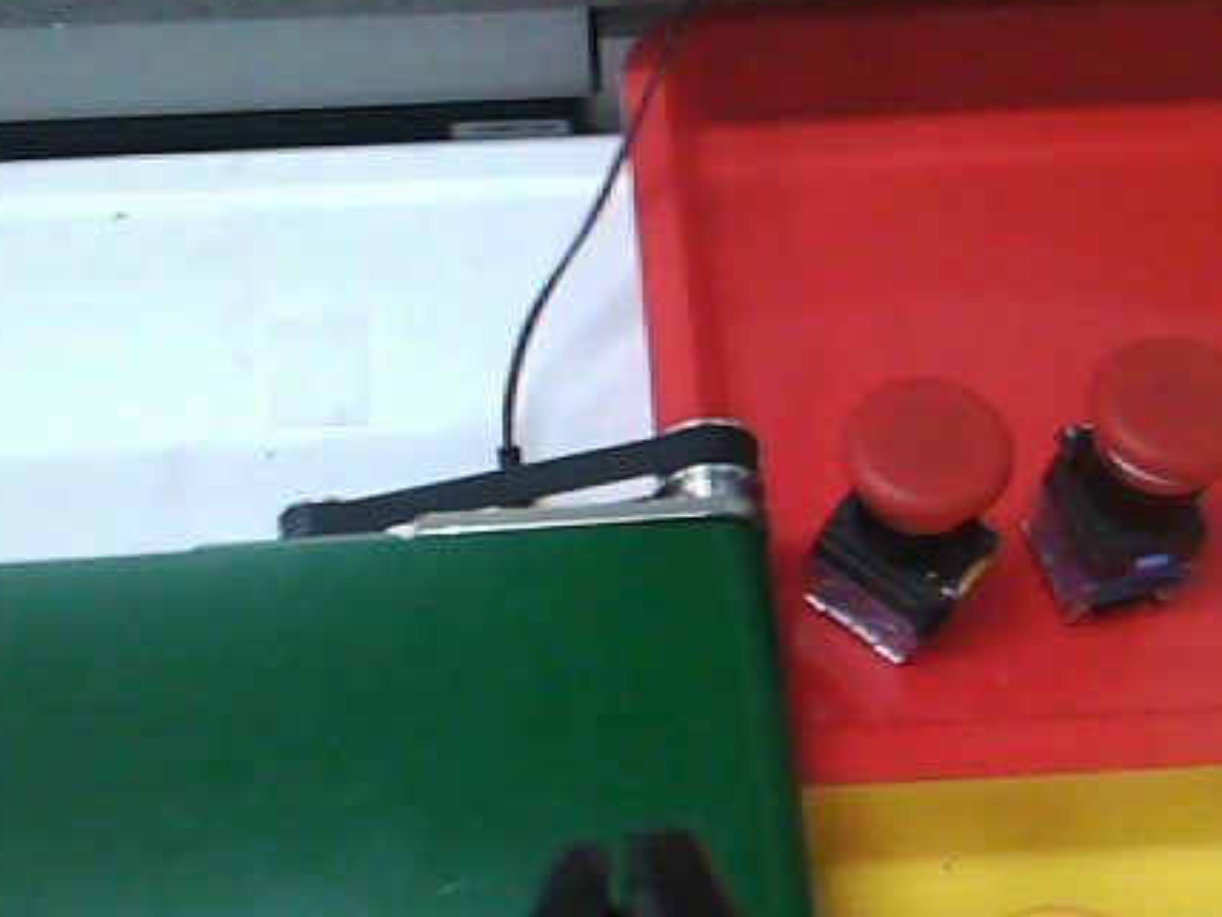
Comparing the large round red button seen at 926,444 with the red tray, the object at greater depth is the red tray.
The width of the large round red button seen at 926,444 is 3.6 cm.
